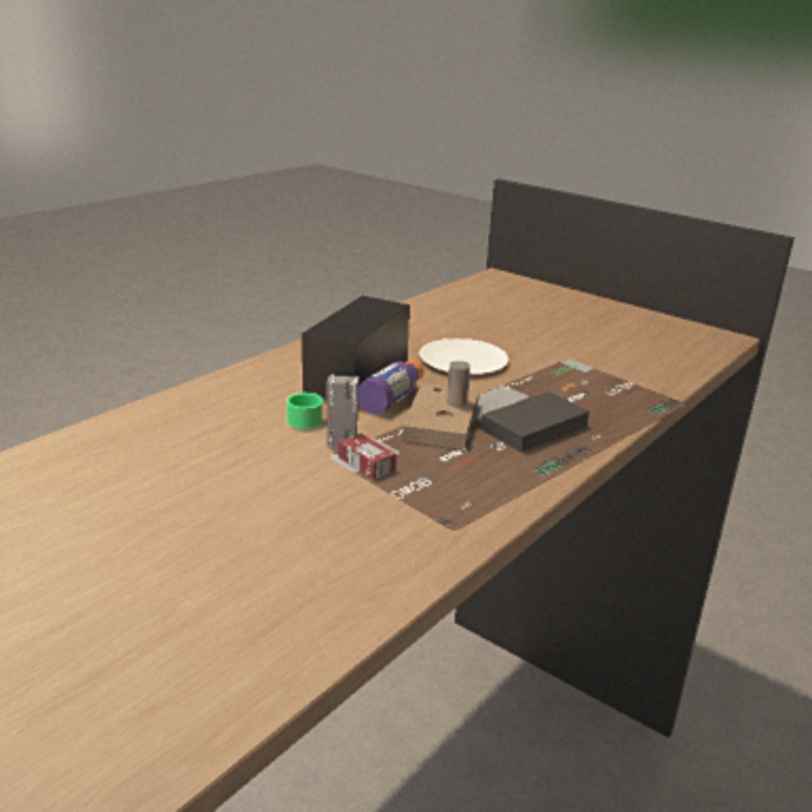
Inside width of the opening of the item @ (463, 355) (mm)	126
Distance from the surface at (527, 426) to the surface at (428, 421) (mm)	122
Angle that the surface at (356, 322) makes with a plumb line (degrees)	90
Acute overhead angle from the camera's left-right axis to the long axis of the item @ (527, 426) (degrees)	39
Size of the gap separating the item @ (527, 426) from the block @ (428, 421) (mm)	12
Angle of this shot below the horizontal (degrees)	26
